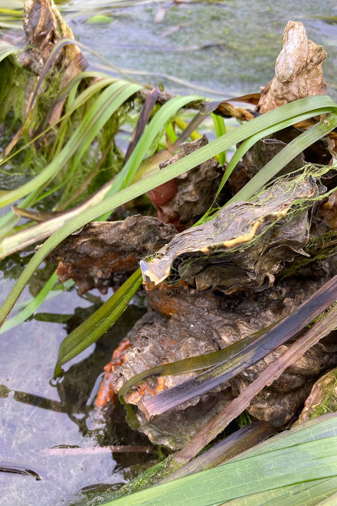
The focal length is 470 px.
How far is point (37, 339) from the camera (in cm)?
30.3
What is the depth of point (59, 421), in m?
0.27
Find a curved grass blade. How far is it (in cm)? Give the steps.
Location: (196, 361)
Endpoints: (118, 392), (276, 322)
Span in the image = √((276 - 118)² + (392 - 322)²) = 173 px
Physical span ≈ 8.8 cm
Depth = focal length × physical span / span in the image = 470 × 8.8 / 173 = 23.9 cm
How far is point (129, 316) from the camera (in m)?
0.32
